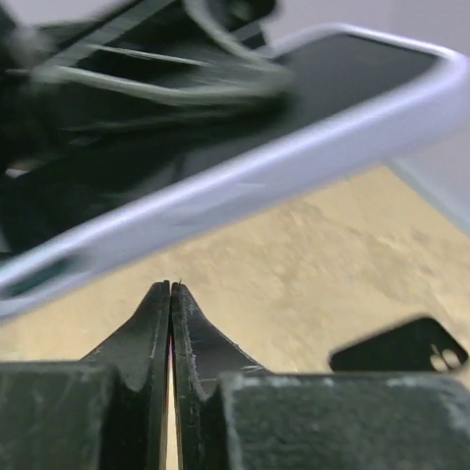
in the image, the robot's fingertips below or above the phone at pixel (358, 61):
below
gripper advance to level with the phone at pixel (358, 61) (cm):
2.0
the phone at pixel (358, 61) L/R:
right
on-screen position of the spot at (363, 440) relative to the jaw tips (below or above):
below
